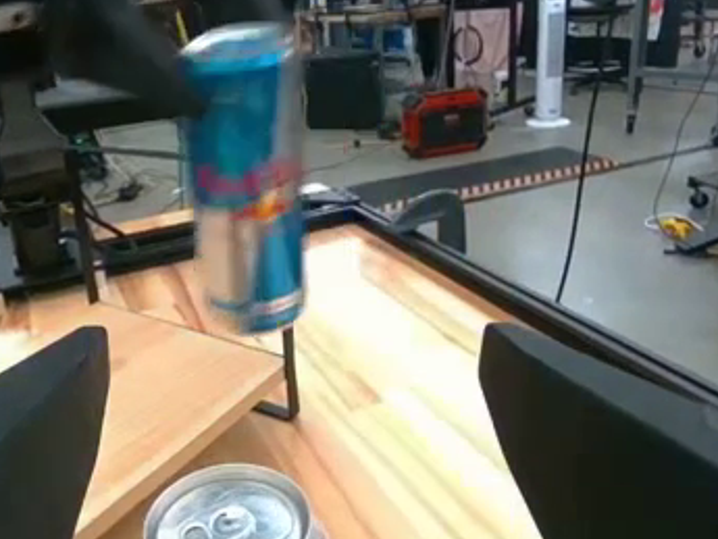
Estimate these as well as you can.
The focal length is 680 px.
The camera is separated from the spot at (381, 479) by 41.6 centimetres.
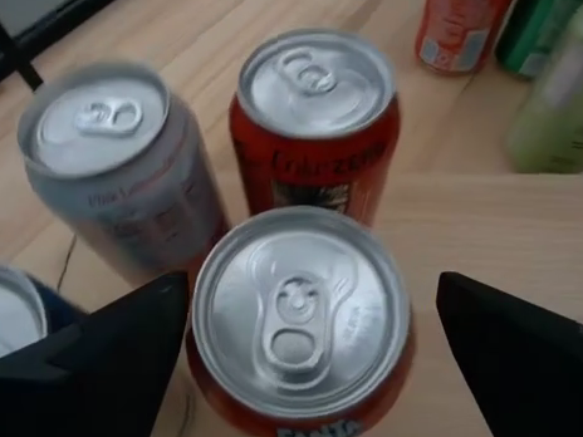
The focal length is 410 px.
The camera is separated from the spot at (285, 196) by 15.0 centimetres.
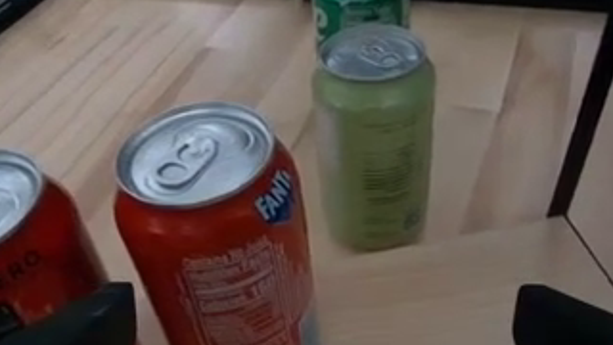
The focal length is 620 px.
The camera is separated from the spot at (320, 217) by 41.3 centimetres.
